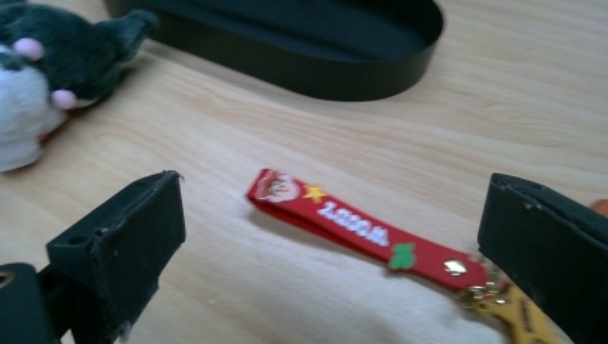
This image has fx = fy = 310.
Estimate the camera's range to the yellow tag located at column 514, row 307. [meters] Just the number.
0.122

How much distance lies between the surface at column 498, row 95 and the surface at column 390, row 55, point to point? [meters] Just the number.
0.083

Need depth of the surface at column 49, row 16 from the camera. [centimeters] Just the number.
16.6

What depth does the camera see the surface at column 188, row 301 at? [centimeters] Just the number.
12.3

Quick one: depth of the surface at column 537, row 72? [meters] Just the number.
0.243

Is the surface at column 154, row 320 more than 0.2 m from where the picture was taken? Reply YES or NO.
NO

